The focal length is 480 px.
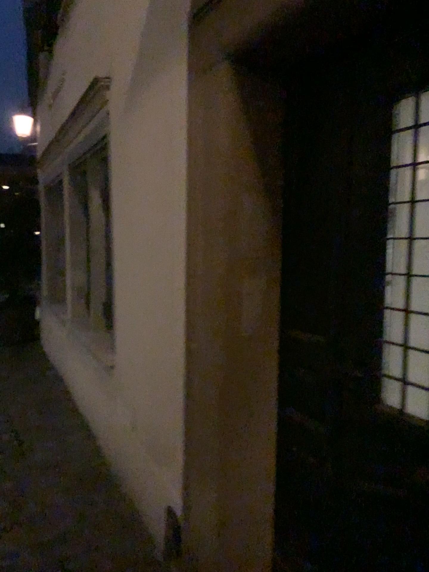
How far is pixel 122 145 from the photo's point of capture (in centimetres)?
262

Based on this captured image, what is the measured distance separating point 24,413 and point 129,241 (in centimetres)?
221

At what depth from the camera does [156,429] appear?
215 centimetres

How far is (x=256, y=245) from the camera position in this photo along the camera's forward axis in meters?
1.65

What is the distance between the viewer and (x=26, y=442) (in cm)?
339

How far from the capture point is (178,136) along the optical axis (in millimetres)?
1880

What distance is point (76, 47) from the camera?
12.4 ft

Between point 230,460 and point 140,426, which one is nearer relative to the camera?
point 230,460

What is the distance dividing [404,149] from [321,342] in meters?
0.63

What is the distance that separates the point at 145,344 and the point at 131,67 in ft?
4.52

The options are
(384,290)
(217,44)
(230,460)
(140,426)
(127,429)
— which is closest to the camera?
(384,290)

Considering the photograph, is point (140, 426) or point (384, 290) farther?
point (140, 426)

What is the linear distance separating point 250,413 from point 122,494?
4.21 feet

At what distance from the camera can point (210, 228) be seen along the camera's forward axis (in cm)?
167

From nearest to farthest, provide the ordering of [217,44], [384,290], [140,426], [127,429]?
[384,290], [217,44], [140,426], [127,429]

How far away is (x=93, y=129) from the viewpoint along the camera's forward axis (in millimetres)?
3266

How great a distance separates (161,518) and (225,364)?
904 mm

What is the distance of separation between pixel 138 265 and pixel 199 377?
814mm

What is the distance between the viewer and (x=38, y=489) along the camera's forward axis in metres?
2.72

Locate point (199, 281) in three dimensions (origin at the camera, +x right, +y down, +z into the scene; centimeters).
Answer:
(-5, 1, 177)

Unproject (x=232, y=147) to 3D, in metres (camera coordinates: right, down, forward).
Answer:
(0.06, -0.44, 1.58)

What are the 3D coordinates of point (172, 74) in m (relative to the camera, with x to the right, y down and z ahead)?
(-0.17, -0.83, 1.94)

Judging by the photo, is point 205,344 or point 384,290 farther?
point 205,344
